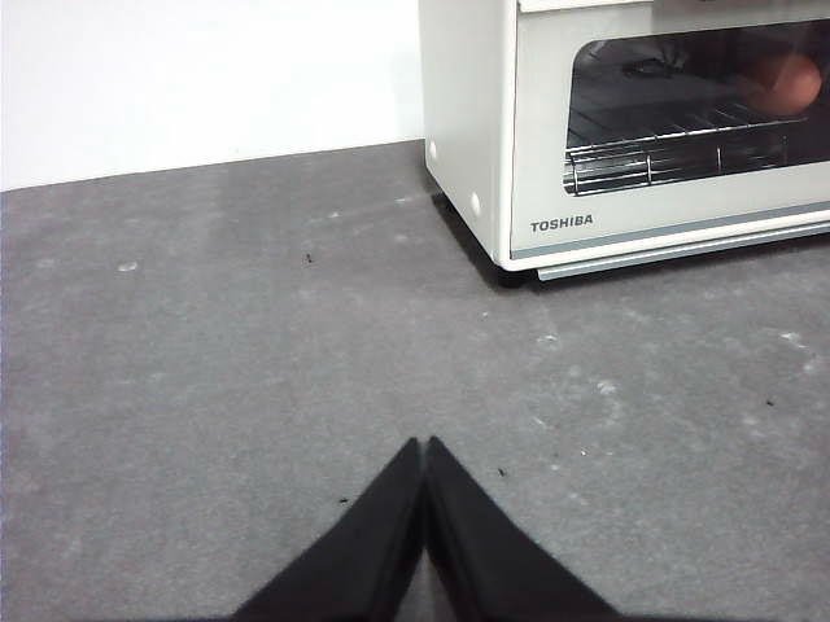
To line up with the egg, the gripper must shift right.
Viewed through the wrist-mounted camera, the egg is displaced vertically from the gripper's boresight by 75 millimetres up.
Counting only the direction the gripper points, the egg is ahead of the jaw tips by 279 millimetres.
